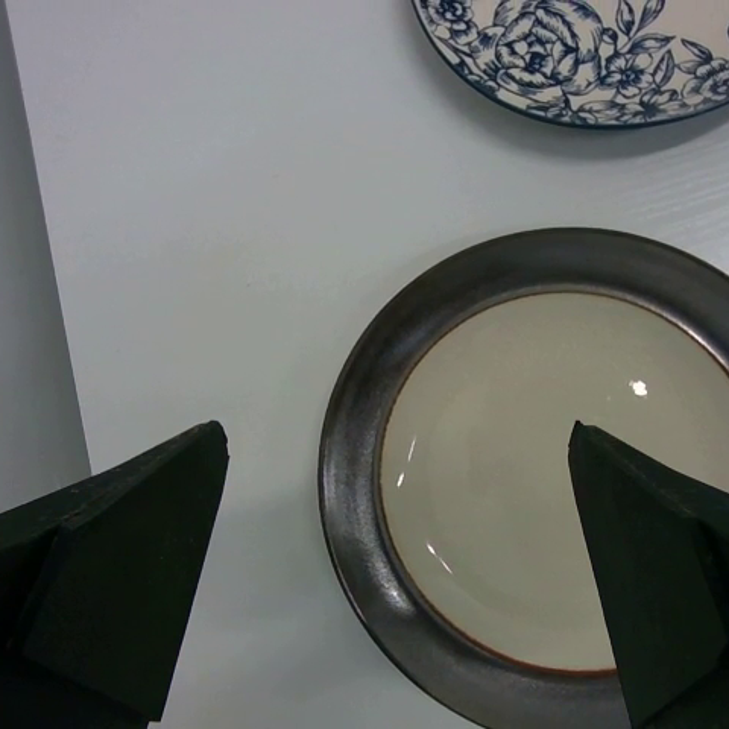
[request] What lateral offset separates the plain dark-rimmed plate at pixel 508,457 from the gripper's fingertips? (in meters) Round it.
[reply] 0.05 to the right
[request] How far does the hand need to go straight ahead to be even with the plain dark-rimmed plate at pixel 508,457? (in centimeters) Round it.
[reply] 6
